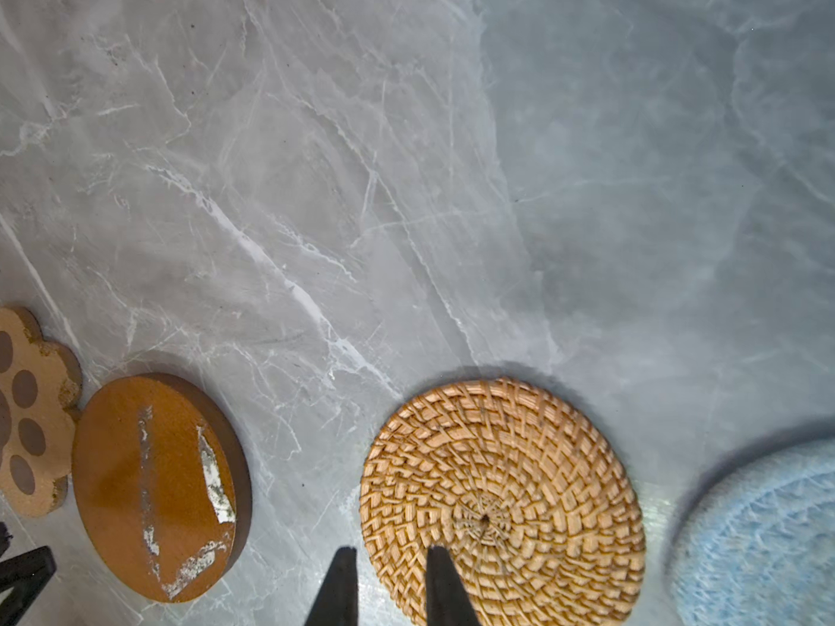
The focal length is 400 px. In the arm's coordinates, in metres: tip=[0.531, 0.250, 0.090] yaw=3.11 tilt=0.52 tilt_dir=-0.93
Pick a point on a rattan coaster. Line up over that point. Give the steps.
Rattan coaster: pixel (502, 518)
Spot straight below the gripper: (450, 464)
Offset right in the picture ~ 0.021 m
Offset up in the picture ~ -0.017 m
Picture right, in the arm's axes = (cos(yaw), sin(yaw)) = (cos(3.11), sin(3.11)) = (-1.000, 0.032)
Picture up, in the arm's axes = (-sin(yaw), cos(yaw)) = (-0.032, -1.000)
Move = offset right * picture right + offset up * picture up = 0.021 * (-1.000, 0.032) + (-0.017) * (-0.032, -1.000) = (-0.020, 0.018) m
New position = tip + move = (0.531, 0.250) + (-0.020, 0.018) = (0.511, 0.268) m
Length of the move = sqrt((-0.020)**2 + 0.018**2) = 0.027 m
Lined up before moving (within 0.02 m)? 0.027 >= 0.02, so no
